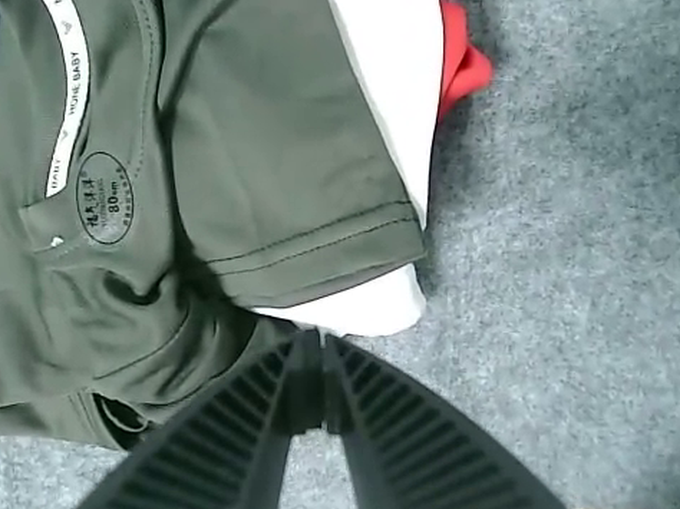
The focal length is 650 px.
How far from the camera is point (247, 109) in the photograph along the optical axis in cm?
18.0

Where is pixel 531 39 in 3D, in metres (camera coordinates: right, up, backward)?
(0.060, 0.067, -0.202)

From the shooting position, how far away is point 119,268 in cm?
18.8

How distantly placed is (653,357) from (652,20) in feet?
0.344

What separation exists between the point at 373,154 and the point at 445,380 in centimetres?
8.7

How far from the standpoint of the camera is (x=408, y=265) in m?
0.199

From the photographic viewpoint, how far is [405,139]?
180 mm

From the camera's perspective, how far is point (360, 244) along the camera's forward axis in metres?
0.182

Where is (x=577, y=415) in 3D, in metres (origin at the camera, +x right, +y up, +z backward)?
(0.078, -0.052, -0.215)

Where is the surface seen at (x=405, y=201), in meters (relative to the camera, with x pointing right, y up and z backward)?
(0.018, 0.015, -0.180)

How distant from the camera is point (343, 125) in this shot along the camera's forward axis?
177mm

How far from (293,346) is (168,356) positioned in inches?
3.18

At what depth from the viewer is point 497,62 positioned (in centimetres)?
20.4

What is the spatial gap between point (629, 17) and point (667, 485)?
14.9cm

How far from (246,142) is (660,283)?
0.135 m

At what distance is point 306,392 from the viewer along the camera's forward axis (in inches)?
4.65

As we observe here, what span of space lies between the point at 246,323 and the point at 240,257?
0.028 meters

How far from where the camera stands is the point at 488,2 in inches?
7.96
